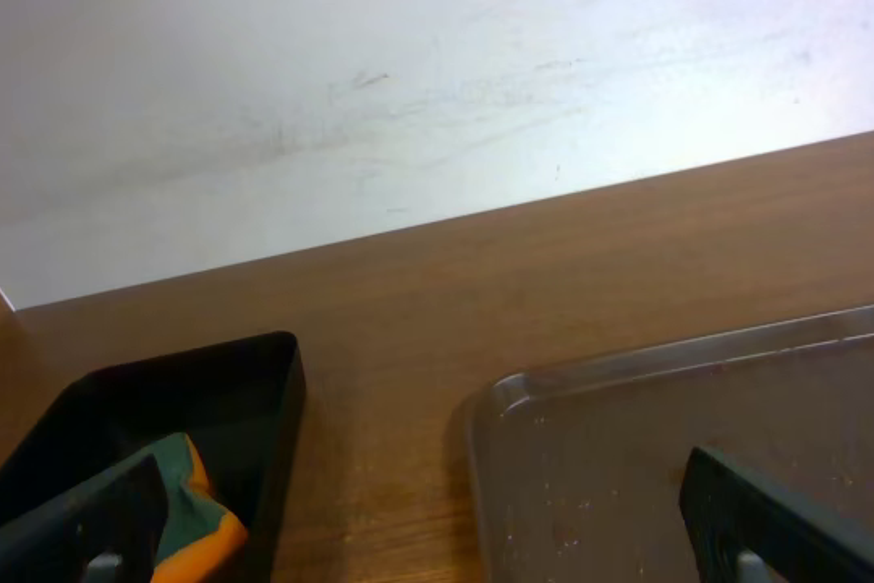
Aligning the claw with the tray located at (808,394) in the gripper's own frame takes 22.0 centimetres to the right and 11.3 centimetres down.
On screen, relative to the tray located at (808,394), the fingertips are lower.
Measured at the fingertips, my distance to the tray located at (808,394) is 30.2 centimetres.
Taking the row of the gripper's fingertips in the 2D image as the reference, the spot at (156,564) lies below it.
